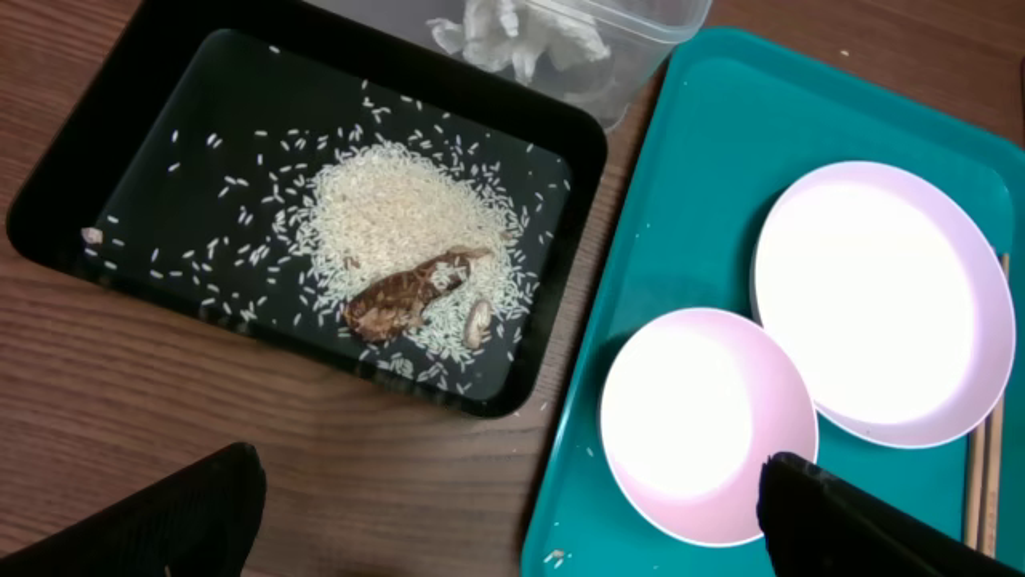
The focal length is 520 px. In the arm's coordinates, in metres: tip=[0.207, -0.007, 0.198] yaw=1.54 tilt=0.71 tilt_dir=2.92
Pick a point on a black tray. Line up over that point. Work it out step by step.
Black tray: pixel (233, 69)
Going straight down, the gripper lands at: (451, 434)
Error right in the picture ≈ -0.143 m
Error up in the picture ≈ 0.215 m
Picture right, in the arm's axes = (cos(yaw), sin(yaw)) = (cos(1.54), sin(1.54)) = (0.031, 1.000)
Picture up, in the arm's axes = (-sin(yaw), cos(yaw)) = (-1.000, 0.031)
Move = error right × picture right + error up × picture up = -0.143 × (0.031, 1.000) + 0.215 × (-1.000, 0.031) = (-0.219, -0.136) m
Goal = tip + move = (0.207, -0.007) + (-0.219, -0.136) = (-0.012, -0.143) m
Distance to move = √((-0.219)² + (-0.136)²) = 0.258 m
Lined up to begin with (within 0.02 m)? 0.258 ≥ 0.02, so no
